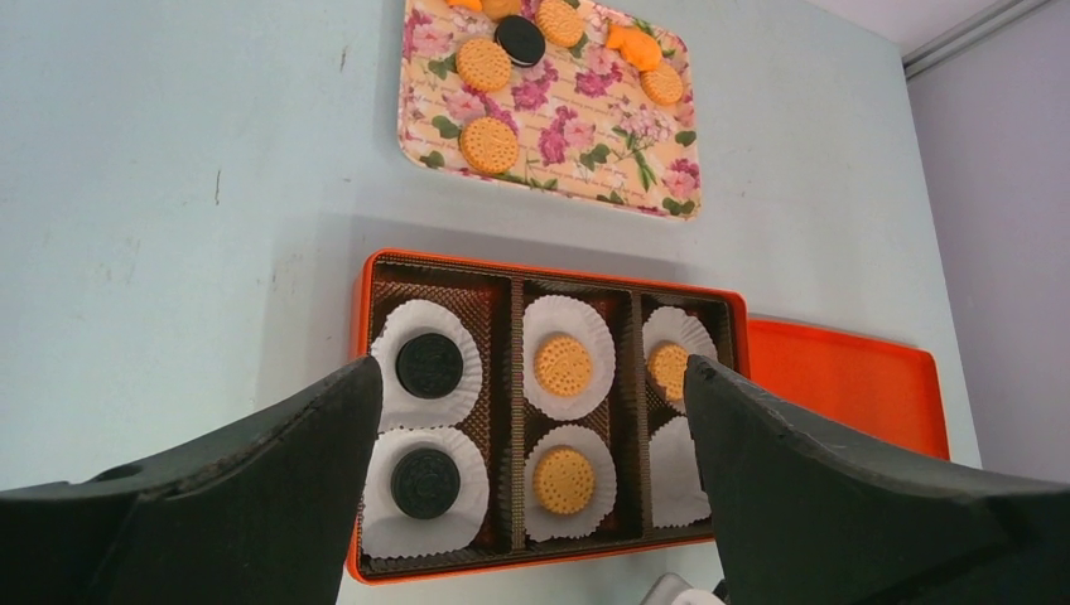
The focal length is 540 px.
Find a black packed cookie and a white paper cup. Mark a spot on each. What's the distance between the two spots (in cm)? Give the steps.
Black packed cookie: pixel (425, 479), depth ~ 36.3 cm
White paper cup: pixel (418, 318), depth ~ 38.9 cm
Gap across the image ~ 10.8 cm
Depth gap = 38.9 - 36.3 = 2.6 cm
Straight-line distance = sqrt(gap across the image**2 + depth gap**2) = sqrt(10.8**2 + 2.6**2) = 11.1 cm
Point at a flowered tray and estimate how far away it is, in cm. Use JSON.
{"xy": [607, 144], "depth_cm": 51.2}
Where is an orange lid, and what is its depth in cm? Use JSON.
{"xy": [859, 378], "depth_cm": 60.7}
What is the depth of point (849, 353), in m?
0.61
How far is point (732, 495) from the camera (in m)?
0.11
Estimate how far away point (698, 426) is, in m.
0.14
